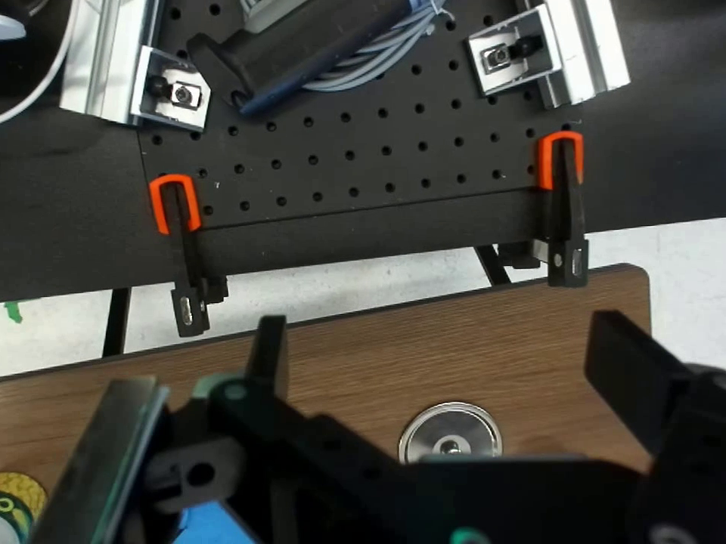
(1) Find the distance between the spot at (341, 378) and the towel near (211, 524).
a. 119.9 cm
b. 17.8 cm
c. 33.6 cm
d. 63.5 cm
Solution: b. 17.8 cm
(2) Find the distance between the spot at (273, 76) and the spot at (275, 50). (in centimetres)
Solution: 1.6 cm
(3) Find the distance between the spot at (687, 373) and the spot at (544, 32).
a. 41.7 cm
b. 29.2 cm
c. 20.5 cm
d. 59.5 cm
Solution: b. 29.2 cm
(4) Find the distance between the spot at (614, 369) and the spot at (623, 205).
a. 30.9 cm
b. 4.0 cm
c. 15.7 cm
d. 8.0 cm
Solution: a. 30.9 cm
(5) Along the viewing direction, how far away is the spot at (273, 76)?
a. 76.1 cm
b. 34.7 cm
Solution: b. 34.7 cm
